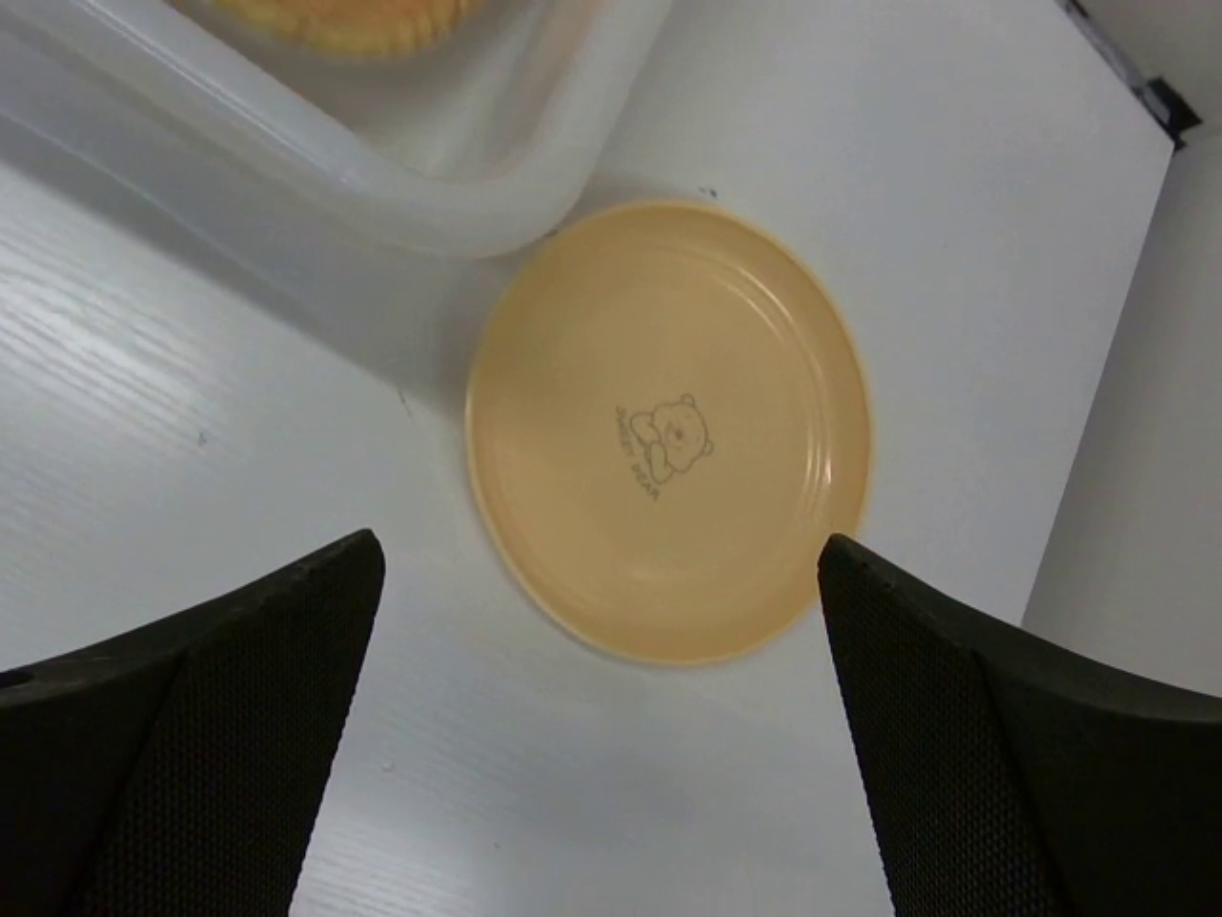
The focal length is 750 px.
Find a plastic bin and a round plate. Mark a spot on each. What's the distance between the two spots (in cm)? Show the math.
Plastic bin: pixel (455, 151), depth ≈ 30.3 cm
Round plate: pixel (669, 415), depth ≈ 34.0 cm
Gap in the image plane ≈ 13.8 cm
Depth gap = 34.0 − 30.3 = 3.7 cm
Straight-line distance = √(gap in the image plane² + depth gap²) = √(13.8² + 3.7²) = 14.3 cm
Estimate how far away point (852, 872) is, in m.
0.375
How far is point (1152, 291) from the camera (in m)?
0.500
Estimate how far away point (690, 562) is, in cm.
34.0
